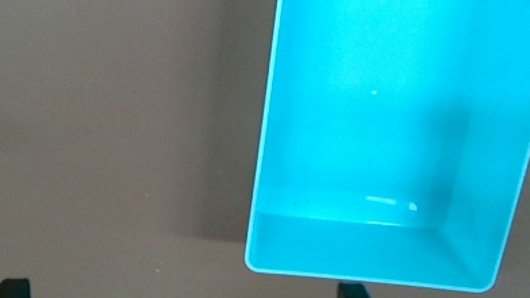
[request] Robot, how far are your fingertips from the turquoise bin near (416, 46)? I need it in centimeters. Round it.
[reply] That's about 44 centimeters.
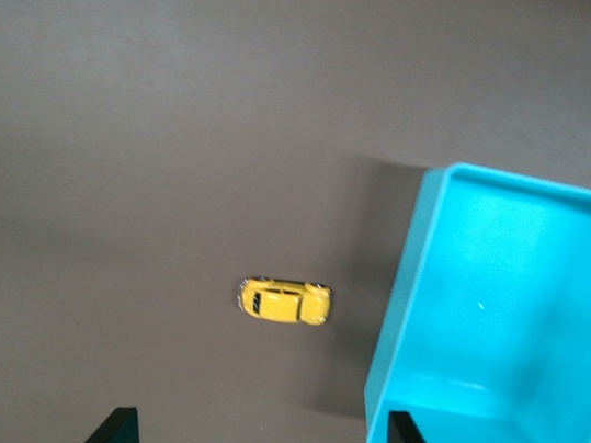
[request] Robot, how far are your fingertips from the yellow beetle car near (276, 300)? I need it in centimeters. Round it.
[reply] That's about 33 centimeters.
